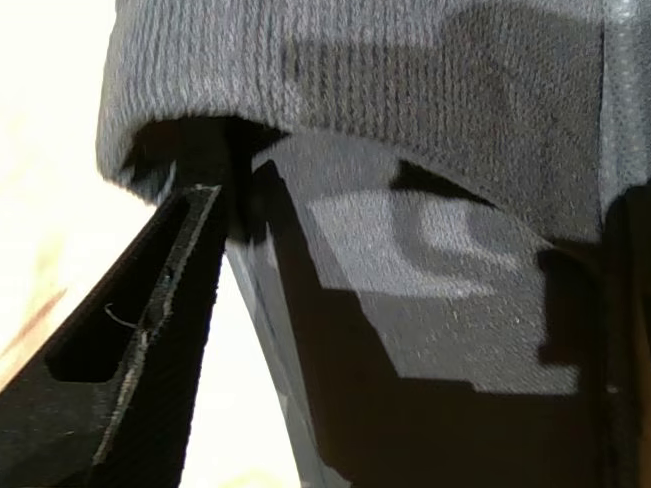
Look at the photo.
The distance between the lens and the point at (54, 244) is 7 in.
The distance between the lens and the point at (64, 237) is 7 in.
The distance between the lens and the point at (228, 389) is 7 in.
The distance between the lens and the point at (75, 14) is 7 in.
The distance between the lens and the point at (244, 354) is 7 in.
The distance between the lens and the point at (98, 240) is 7 in.
